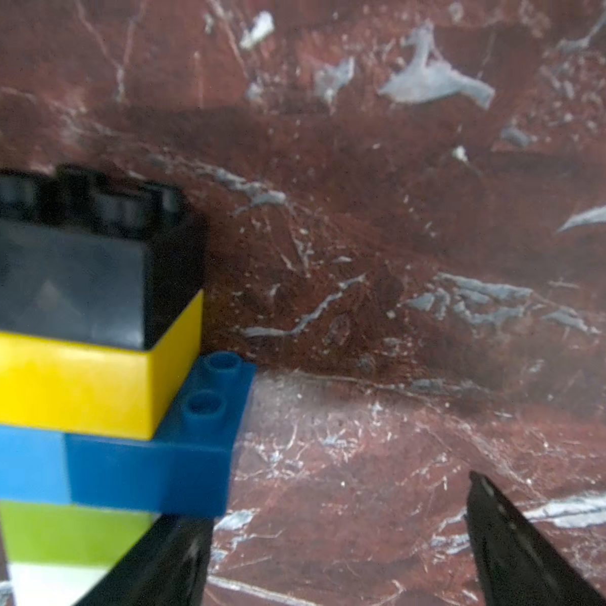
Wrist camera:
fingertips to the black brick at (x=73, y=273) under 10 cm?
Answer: Yes.
